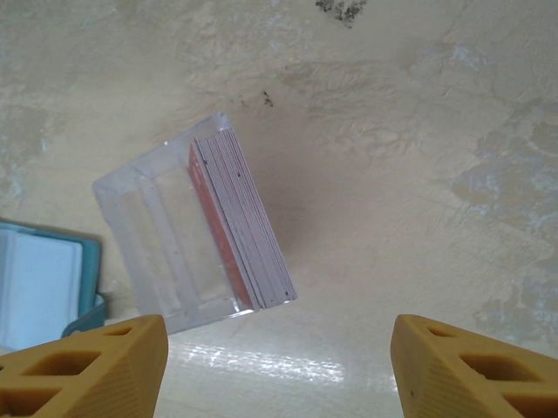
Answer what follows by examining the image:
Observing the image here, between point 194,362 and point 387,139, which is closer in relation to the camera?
point 387,139

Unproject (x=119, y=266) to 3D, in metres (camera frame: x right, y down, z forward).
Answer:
(-0.120, 0.046, 0.261)

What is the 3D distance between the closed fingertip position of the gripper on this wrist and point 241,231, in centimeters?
6.8

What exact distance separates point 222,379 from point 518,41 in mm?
293

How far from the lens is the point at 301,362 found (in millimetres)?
236

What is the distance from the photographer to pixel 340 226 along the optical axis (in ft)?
0.75

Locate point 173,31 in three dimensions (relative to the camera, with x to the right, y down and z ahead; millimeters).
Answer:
(-75, -126, 245)

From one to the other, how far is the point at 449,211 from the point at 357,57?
0.12 metres

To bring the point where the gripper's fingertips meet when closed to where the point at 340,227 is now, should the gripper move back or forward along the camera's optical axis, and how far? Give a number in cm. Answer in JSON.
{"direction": "forward", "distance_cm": 13.4}

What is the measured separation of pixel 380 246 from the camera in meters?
0.22

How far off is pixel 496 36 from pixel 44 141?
327 mm

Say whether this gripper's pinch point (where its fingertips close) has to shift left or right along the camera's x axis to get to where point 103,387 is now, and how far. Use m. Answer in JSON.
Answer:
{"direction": "left", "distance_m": 0.033}

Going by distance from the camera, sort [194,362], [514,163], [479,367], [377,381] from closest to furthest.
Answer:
[479,367] → [514,163] → [377,381] → [194,362]

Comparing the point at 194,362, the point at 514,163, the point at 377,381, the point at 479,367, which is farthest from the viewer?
the point at 194,362

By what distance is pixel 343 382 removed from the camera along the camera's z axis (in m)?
0.23

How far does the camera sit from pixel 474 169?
21.1 centimetres

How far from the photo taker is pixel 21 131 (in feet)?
0.90

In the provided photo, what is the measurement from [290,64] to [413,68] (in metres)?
0.08

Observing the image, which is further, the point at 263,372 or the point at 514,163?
the point at 263,372

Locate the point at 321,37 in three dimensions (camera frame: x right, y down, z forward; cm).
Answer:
(2.9, -11.1, 22.5)

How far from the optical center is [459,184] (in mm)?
213

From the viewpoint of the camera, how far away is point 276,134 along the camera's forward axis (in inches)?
9.20

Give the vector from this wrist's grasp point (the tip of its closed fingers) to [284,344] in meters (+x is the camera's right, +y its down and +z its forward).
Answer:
(0.005, 0.062, 0.144)

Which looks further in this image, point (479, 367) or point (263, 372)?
point (263, 372)

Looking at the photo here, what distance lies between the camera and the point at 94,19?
25.6 centimetres

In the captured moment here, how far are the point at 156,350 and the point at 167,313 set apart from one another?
0.18 meters

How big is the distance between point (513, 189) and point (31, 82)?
0.35 m
